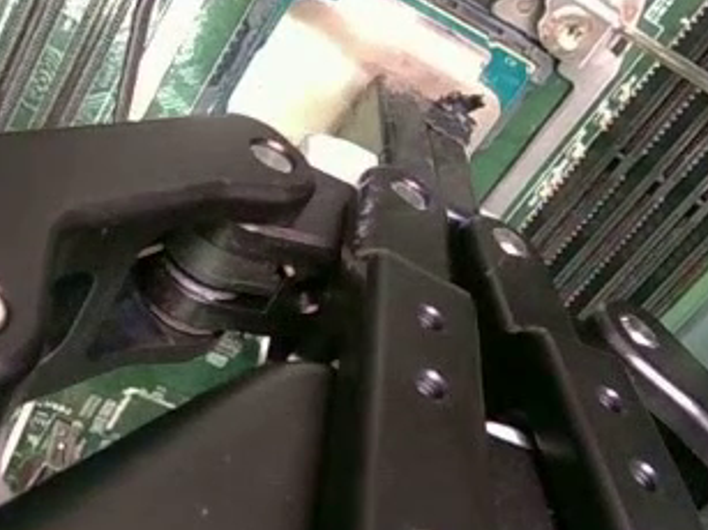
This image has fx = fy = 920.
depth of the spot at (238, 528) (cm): 6.8
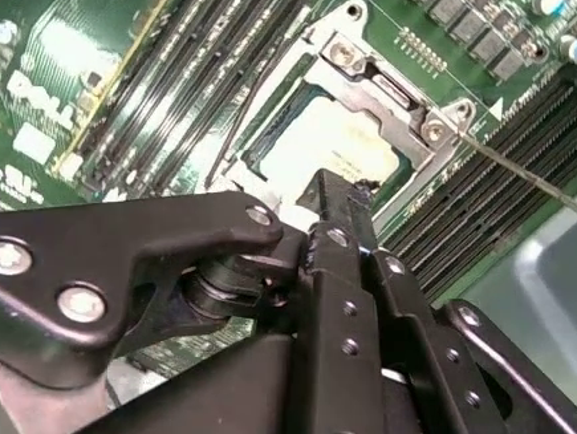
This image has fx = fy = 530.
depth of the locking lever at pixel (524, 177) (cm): 20.7
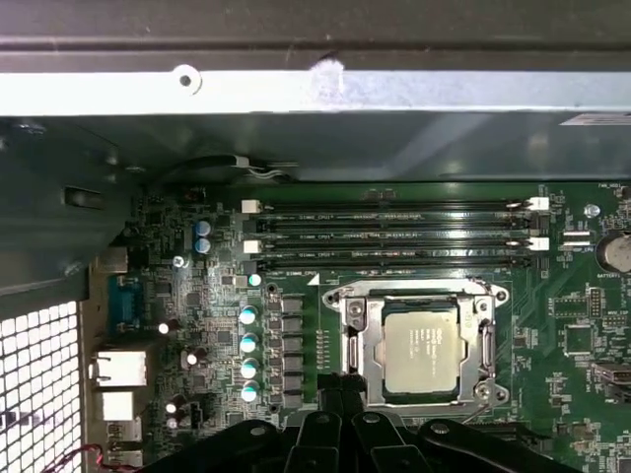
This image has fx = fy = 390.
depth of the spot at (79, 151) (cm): 12.4
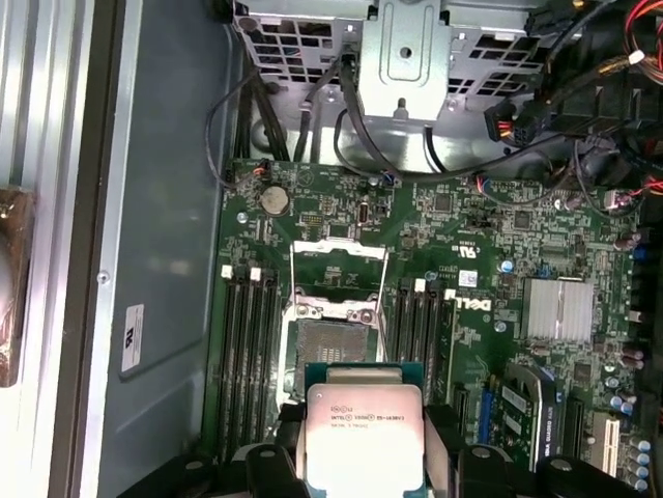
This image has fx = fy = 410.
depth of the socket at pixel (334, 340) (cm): 29.7
